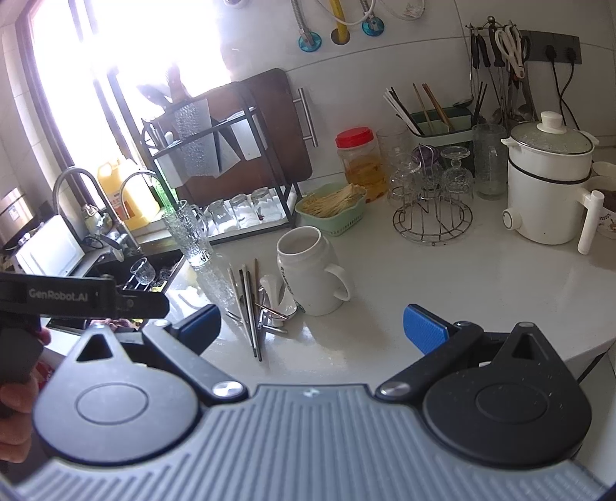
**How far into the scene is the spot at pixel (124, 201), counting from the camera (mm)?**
Depth: 897 mm.

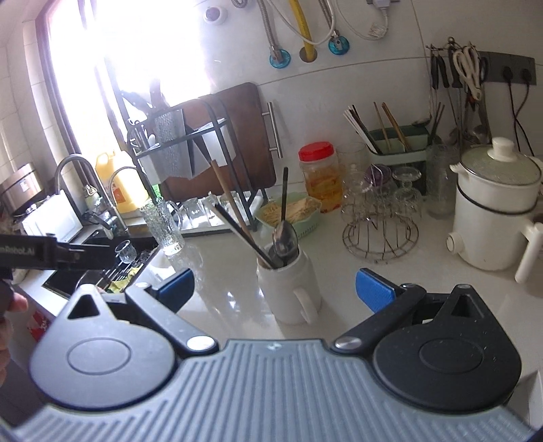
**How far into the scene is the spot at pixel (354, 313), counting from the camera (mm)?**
Depth: 369 mm.

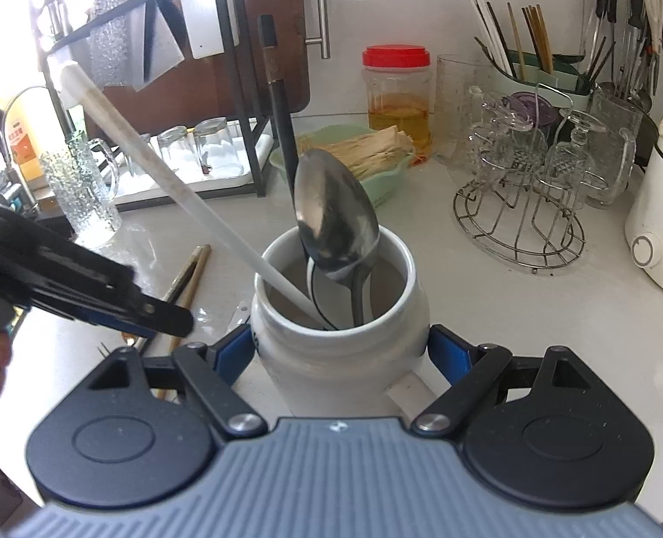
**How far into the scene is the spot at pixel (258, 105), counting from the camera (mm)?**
Depth: 384 mm.

